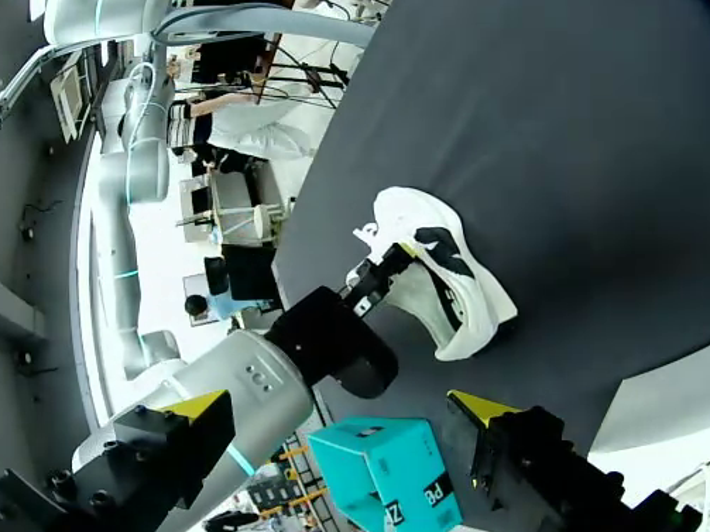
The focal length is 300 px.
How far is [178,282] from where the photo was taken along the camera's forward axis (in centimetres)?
310.0

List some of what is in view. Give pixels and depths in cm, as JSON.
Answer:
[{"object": "shoe", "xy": [441, 270], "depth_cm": 35.5}]

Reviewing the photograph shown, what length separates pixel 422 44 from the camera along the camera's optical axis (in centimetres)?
37.2

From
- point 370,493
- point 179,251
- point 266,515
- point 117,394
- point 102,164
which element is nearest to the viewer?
point 102,164

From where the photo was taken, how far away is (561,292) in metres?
0.29

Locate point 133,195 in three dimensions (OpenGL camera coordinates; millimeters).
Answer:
(-457, 156, -484)

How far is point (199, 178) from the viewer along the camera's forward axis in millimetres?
3376

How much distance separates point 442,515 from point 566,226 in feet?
1.93

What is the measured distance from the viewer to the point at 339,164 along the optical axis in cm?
64.9

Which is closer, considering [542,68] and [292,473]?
[542,68]

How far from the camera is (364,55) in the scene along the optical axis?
0.49 m

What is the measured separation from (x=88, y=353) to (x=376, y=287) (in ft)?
11.53

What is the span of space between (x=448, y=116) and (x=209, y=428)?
0.44m

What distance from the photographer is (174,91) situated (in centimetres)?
63.1

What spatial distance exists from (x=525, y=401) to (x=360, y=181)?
49.9 cm

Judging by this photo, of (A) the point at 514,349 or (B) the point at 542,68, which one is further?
(A) the point at 514,349

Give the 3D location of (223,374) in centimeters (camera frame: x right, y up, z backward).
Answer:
(-8.7, -7.2, -17.6)

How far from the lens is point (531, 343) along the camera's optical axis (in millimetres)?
330
